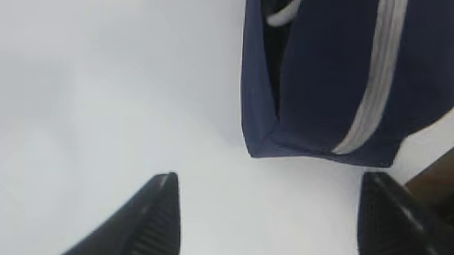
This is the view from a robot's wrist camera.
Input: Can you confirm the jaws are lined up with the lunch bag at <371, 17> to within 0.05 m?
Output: no
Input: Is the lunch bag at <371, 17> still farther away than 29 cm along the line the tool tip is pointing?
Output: no
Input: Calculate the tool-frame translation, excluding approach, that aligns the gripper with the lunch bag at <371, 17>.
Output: right: 0.059 m, up: 0.020 m
